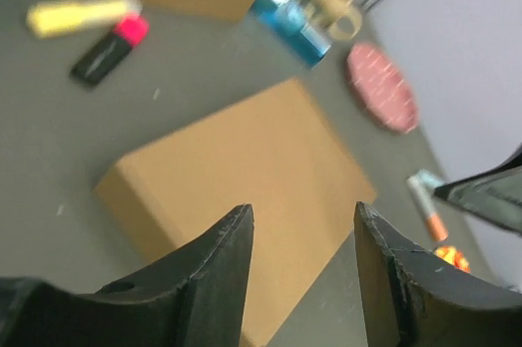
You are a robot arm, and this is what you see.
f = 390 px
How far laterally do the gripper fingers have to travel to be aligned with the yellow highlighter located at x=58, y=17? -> Left by 22.7 cm
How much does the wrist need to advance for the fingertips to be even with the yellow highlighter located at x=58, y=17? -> 25.0 cm
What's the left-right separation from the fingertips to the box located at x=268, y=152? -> Left by 3.4 cm
